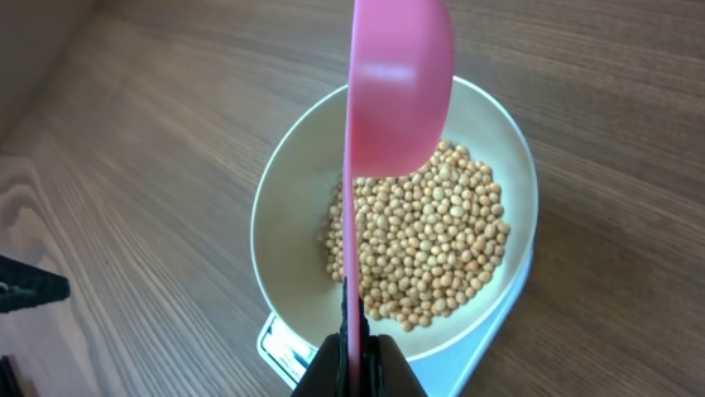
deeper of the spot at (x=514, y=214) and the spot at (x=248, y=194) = the spot at (x=248, y=194)
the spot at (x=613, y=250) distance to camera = 0.252 meters
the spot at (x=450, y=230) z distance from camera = 0.248 meters
